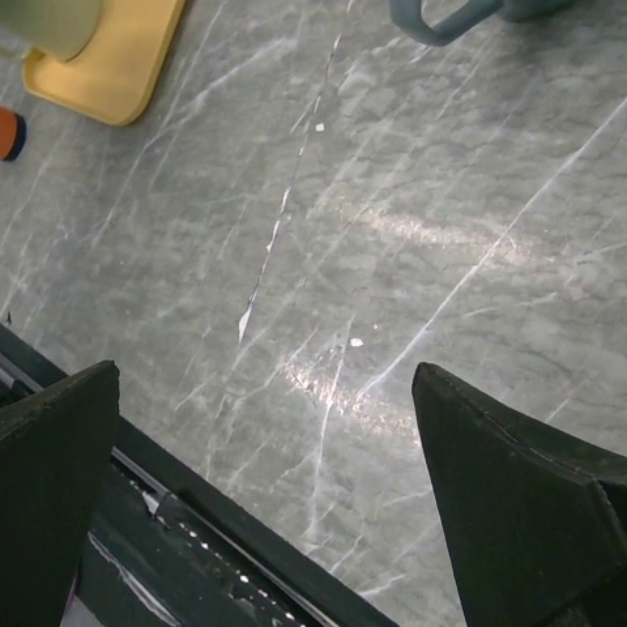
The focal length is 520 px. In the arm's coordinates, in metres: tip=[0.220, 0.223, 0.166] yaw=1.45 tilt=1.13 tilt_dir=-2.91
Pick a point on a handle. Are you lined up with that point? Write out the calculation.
Handle: pixel (412, 22)
Where the gripper would land if it went straight down: (450, 377)
Error right in the picture ~ 0.022 m (measured in the arm's xy plane; from this camera angle, the point appears left of the landing spot)
Error up in the picture ~ 0.143 m
Picture right, in the arm's axes = (cos(yaw), sin(yaw)) = (cos(1.45), sin(1.45)) = (0.121, 0.993)
Picture up, in the arm's axes = (-sin(yaw), cos(yaw)) = (-0.993, 0.121)
Move = error right * picture right + error up * picture up = 0.022 * (0.121, 0.993) + 0.143 * (-0.993, 0.121) = (-0.139, 0.039) m
Goal = tip + move = (0.220, 0.223) + (-0.139, 0.039) = (0.081, 0.262) m
Distance to move = sqrt((-0.139)**2 + 0.039**2) = 0.144 m
Lined up (within 0.02 m)? 0.144 >= 0.02, so no
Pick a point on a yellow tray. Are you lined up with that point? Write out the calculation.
Yellow tray: pixel (107, 84)
Where the gripper would land if it went straight down: (450, 377)
Error right in the picture ~ -0.299 m
Error up in the picture ~ 0.269 m
Picture right, in the arm's axes = (cos(yaw), sin(yaw)) = (cos(1.45), sin(1.45)) = (0.121, 0.993)
Picture up, in the arm's axes = (-sin(yaw), cos(yaw)) = (-0.993, 0.121)
Move = error right * picture right + error up * picture up = -0.299 * (0.121, 0.993) + 0.269 * (-0.993, 0.121) = (-0.303, -0.264) m
Goal = tip + move = (0.220, 0.223) + (-0.303, -0.264) = (-0.083, -0.041) m
Distance to move = sqrt((-0.303)**2 + (-0.264)**2) = 0.402 m
Lined up (within 0.02 m)? 0.402 >= 0.02, so no
